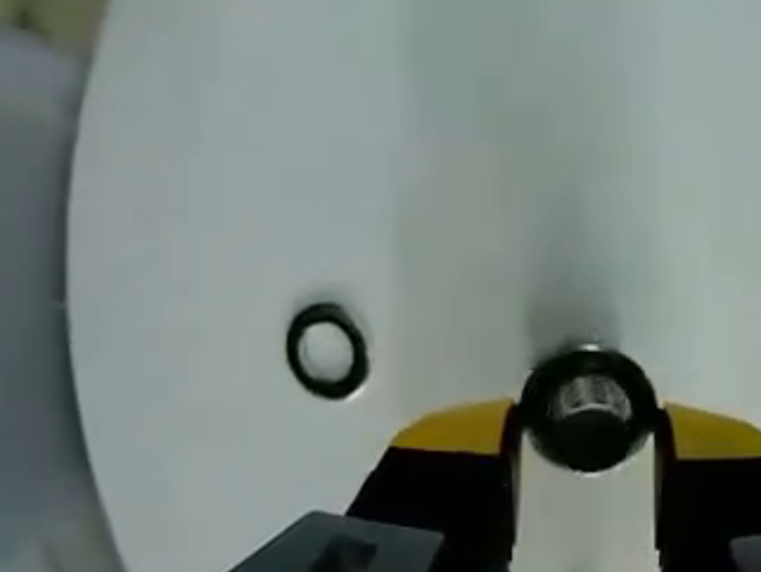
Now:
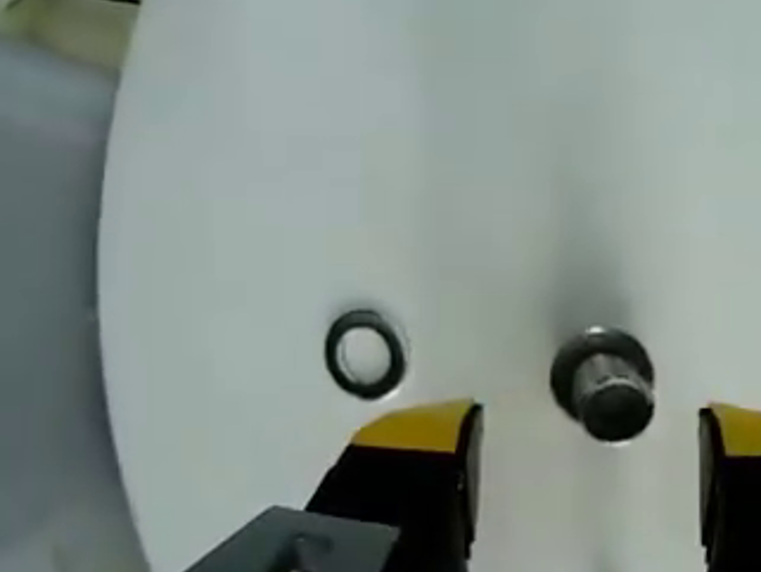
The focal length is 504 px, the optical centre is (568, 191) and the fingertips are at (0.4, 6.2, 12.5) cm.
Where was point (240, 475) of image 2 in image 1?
[212, 474]
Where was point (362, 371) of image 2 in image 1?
[324, 368]
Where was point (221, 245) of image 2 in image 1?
[186, 233]
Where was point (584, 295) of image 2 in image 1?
[565, 298]
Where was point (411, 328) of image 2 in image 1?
[376, 325]
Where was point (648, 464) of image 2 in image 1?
[629, 478]
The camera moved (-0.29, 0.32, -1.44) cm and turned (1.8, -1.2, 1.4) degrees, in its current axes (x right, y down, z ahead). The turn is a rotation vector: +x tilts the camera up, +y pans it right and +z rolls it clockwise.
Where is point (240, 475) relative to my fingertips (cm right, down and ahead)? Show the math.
In image 1: (212, 474)
Lens distortion: too large to triangulate
Depth ≈ 16.2 cm
Right of the camera ≈ -14.6 cm
Down from the camera ≈ 12.6 cm
From the fingertips = (right, down, depth) - fingertips = (-14.6, 12.6, 16.2) - (0.4, 6.2, 12.5) = (-15.0, 6.4, 3.7) cm
Is that point where the fingertips would close? no
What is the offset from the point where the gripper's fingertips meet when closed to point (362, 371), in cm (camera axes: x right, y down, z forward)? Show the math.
In image 1: (324, 368)
Lens distortion: too large to triangulate
Depth ≈ 17.5 cm
Right of the camera ≈ -8.0 cm
Down from the camera ≈ 7.0 cm
From the fingertips = (right, down, depth) - fingertips = (-8.0, 7.0, 17.5) - (0.4, 6.2, 12.5) = (-8.4, 0.8, 5.0) cm
Is that point where the fingertips would close? no
